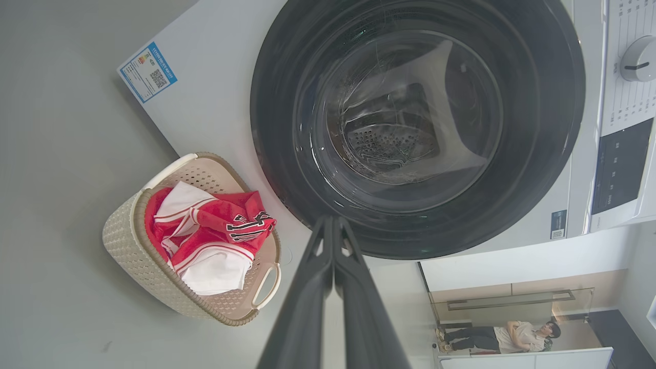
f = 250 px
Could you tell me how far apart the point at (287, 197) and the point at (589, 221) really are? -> about 45.4 cm
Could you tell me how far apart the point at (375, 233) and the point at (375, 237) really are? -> about 0.5 cm
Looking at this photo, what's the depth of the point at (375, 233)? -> about 42.2 cm
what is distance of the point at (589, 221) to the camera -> about 35.7 cm
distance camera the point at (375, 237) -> about 42.1 cm
